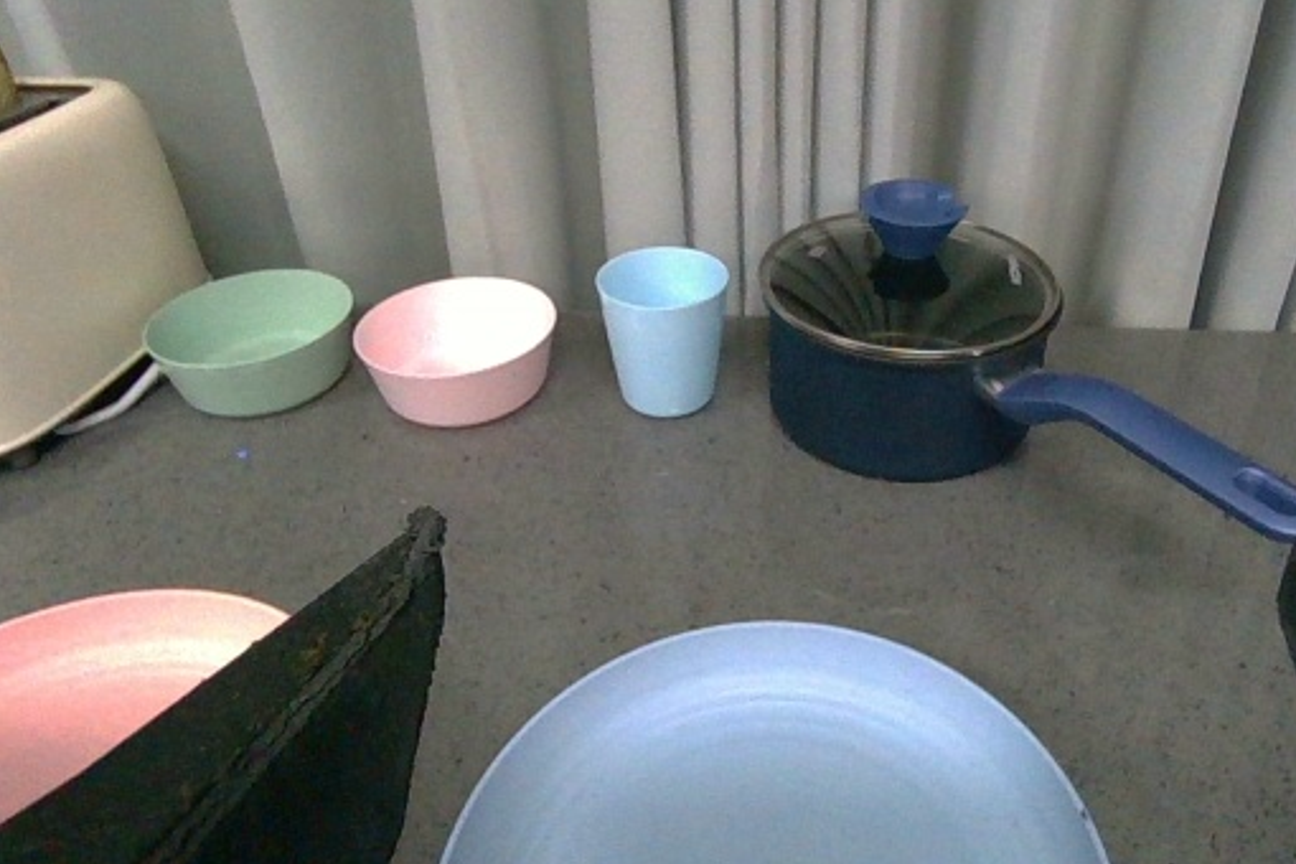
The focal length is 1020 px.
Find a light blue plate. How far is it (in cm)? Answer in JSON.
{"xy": [776, 791], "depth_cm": 38.2}
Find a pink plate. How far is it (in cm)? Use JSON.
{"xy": [85, 687], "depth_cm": 41.1}
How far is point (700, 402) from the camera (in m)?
0.615
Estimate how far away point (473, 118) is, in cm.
63.9
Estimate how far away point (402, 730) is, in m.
0.088
